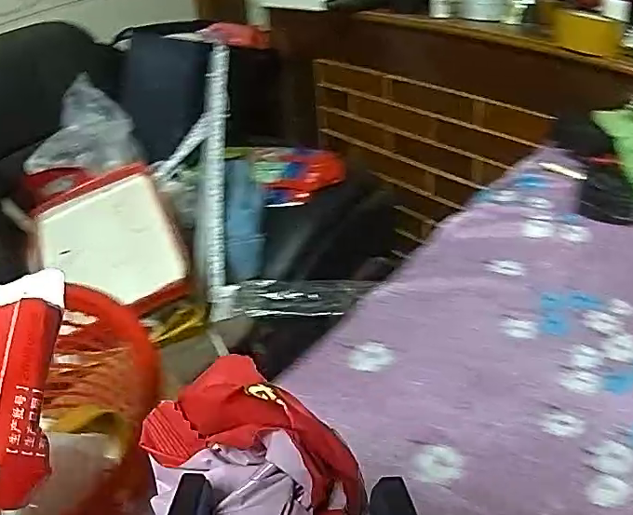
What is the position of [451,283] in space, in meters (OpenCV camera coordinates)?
(0.093, 0.016, 0.384)

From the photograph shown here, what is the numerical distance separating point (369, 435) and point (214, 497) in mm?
183

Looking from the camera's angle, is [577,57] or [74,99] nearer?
[577,57]

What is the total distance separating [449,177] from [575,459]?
2.557ft

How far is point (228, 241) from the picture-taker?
0.907 m

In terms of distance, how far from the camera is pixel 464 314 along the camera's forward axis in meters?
0.358

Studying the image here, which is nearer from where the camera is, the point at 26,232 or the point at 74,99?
the point at 26,232

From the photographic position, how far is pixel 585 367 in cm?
31.7

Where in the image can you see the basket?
(121, 352)

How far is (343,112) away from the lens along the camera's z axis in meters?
1.136

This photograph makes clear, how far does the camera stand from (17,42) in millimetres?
1060

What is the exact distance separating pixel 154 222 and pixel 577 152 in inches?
23.03

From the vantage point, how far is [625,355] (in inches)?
12.68

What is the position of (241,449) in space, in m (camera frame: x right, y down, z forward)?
(-0.016, 0.040, 0.115)

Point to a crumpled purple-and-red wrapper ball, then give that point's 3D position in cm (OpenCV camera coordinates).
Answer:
[279, 501], at (-0.7, 4.9, 10.7)

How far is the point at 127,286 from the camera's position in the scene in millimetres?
745

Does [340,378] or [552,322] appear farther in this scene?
[552,322]

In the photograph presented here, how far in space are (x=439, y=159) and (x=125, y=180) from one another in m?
0.540

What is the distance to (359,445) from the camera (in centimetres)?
27.5
